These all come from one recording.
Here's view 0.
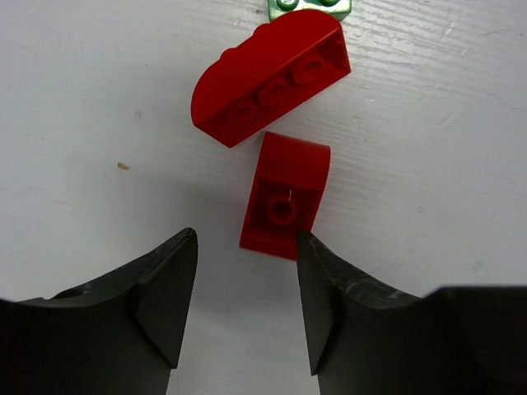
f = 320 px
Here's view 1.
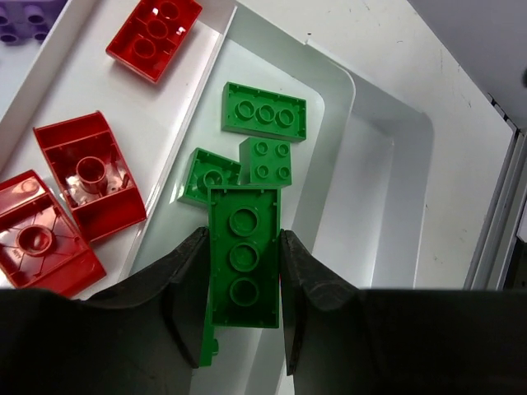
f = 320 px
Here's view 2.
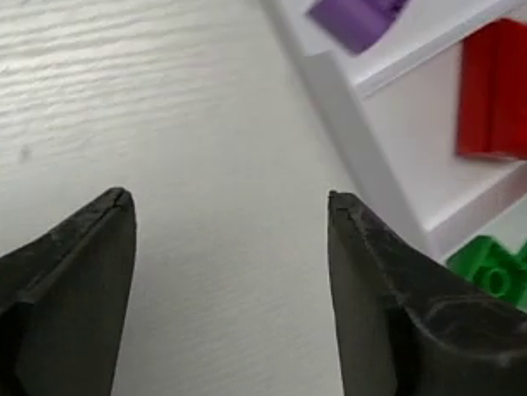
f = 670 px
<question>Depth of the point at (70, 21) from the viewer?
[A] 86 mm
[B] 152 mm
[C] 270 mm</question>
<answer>C</answer>
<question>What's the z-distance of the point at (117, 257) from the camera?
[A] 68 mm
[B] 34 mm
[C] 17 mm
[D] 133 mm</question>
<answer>D</answer>
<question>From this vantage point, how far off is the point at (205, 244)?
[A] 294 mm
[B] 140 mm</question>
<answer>A</answer>
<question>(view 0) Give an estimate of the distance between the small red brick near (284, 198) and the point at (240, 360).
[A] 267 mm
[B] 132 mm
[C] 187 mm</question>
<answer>B</answer>
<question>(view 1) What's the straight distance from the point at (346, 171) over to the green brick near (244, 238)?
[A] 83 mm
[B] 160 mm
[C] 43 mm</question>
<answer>B</answer>
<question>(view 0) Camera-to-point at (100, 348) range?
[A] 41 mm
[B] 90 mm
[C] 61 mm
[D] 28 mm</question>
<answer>C</answer>
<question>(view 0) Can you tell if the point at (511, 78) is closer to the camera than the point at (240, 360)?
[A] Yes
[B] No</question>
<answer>A</answer>
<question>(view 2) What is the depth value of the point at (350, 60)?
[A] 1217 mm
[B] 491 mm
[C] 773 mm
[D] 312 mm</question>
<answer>D</answer>
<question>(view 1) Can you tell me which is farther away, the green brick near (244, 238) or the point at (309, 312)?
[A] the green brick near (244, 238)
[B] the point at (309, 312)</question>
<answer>A</answer>
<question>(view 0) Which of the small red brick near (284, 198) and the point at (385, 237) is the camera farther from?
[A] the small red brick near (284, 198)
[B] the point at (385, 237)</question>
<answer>B</answer>
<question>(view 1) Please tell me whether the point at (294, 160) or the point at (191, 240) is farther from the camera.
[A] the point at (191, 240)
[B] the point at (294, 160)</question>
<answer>B</answer>
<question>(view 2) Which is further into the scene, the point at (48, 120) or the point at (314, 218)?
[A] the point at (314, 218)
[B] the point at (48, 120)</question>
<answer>A</answer>
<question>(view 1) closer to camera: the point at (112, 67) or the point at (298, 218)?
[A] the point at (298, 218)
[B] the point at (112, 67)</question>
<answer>B</answer>
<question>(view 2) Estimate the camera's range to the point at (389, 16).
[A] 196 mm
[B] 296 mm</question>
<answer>B</answer>
